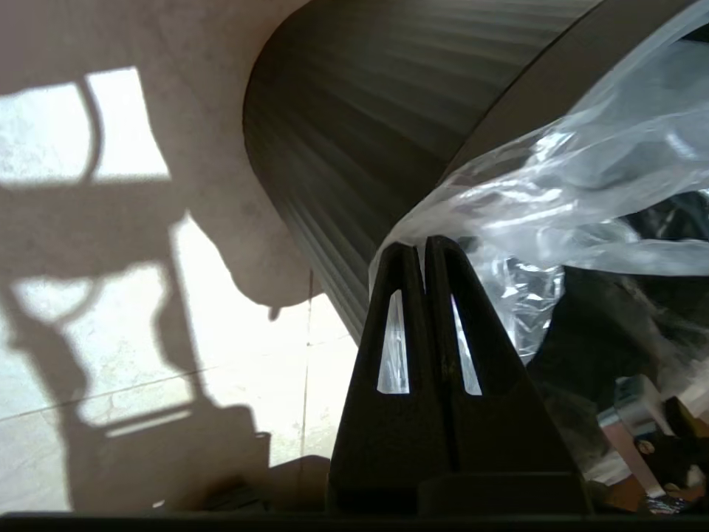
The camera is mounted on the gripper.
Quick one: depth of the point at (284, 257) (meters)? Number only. 0.451
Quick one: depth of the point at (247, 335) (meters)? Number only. 0.475
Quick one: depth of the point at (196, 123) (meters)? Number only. 0.360
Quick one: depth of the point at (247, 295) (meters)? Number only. 0.453
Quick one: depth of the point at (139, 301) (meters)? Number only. 0.408
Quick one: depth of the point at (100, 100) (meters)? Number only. 0.326
